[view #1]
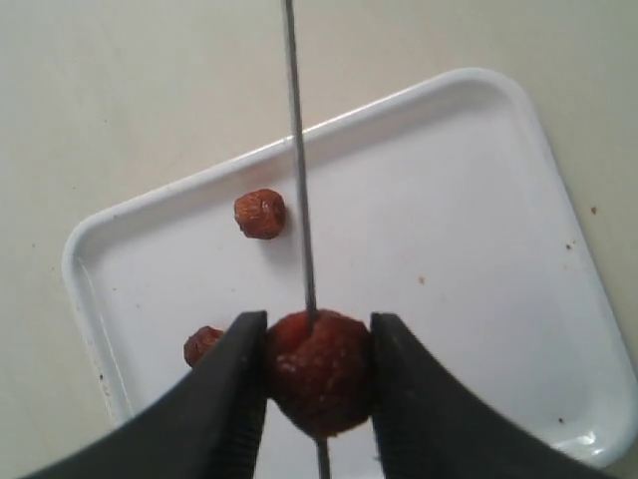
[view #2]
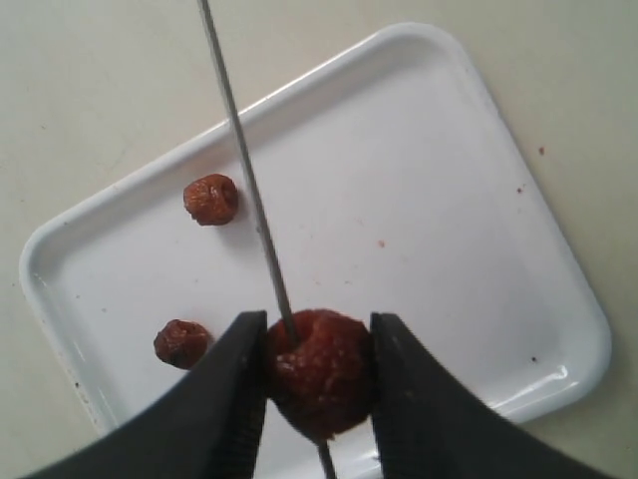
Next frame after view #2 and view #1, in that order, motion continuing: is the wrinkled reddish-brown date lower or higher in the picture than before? higher
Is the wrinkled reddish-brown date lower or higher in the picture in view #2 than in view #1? lower
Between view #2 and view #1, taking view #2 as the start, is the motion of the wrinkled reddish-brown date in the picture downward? no
